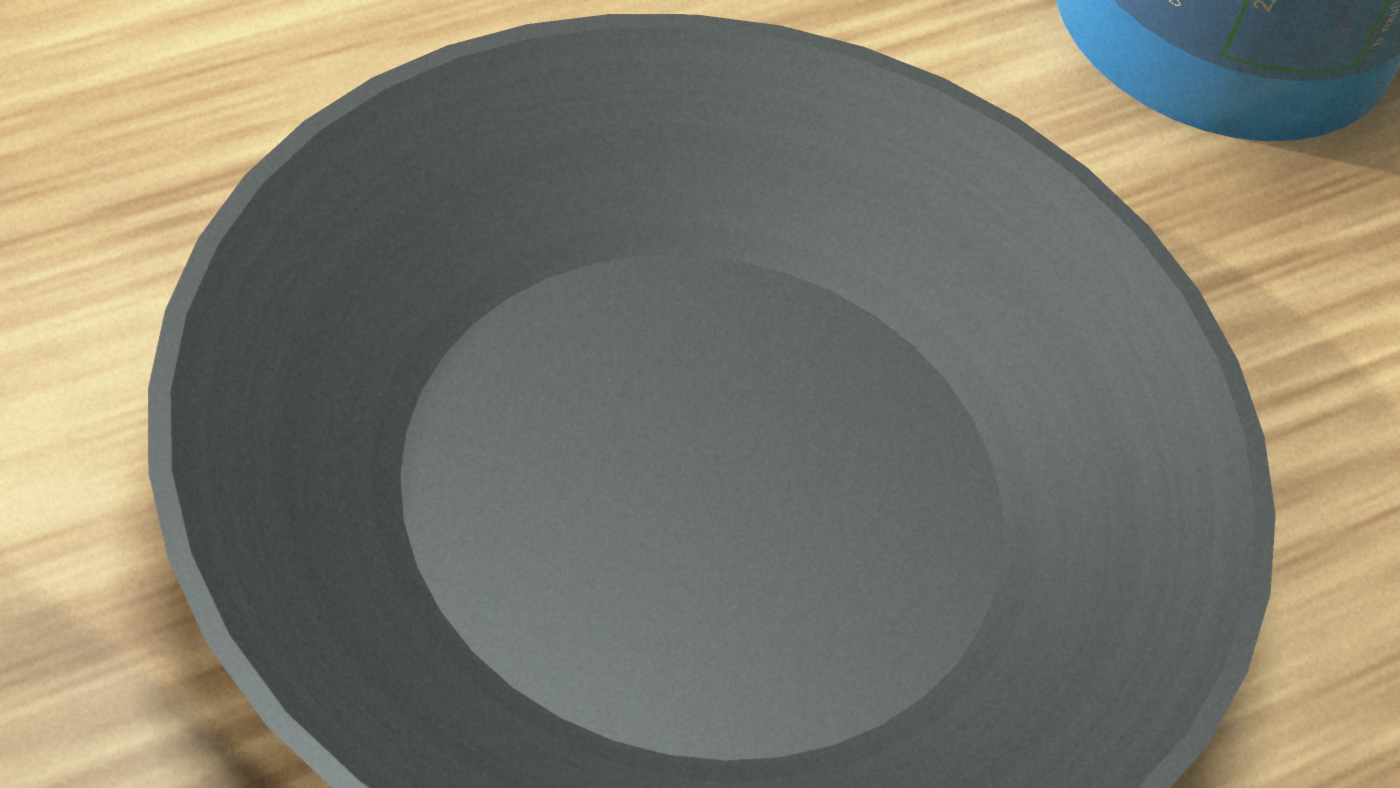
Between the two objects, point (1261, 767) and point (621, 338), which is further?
point (621, 338)

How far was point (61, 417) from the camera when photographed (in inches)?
13.31

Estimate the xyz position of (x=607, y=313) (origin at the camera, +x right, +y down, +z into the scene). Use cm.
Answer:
(-1.4, -1.2, 35.9)

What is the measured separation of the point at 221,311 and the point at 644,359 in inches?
2.53

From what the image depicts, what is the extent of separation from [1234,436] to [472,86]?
0.413ft

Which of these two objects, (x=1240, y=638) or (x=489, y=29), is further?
(x=489, y=29)

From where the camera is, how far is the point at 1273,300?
38.6 cm

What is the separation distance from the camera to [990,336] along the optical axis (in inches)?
14.24

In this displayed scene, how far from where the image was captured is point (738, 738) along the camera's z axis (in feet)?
1.044

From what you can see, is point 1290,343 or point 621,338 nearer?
point 621,338

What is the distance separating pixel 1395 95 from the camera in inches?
16.56

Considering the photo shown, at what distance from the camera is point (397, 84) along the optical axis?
35.6 centimetres

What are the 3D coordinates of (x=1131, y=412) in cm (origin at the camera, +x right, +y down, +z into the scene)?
(6.4, 0.3, 34.9)

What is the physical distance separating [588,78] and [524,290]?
3.6cm

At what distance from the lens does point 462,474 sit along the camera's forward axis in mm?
337

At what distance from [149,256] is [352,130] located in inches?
1.47

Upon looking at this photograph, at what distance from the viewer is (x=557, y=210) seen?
364mm
